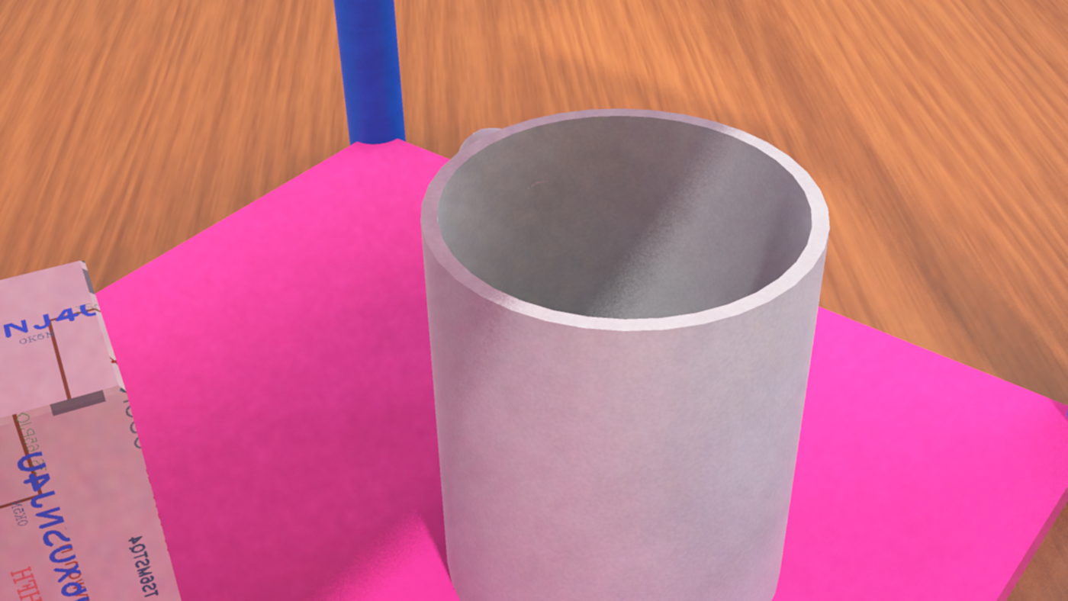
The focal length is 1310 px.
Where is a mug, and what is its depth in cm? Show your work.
Pixel: (619, 405)
Edge pixels: (431, 354), (811, 354)
Apparent size = 811 − 431 = 380 px
Real size ≈ 6.9 cm
Distance from the camera = focal length × real size / apparent size = 1310 × 6.9 / 380 = 23.8 cm
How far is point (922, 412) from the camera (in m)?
0.323
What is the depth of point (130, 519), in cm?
21.1
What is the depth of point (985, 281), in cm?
38.3
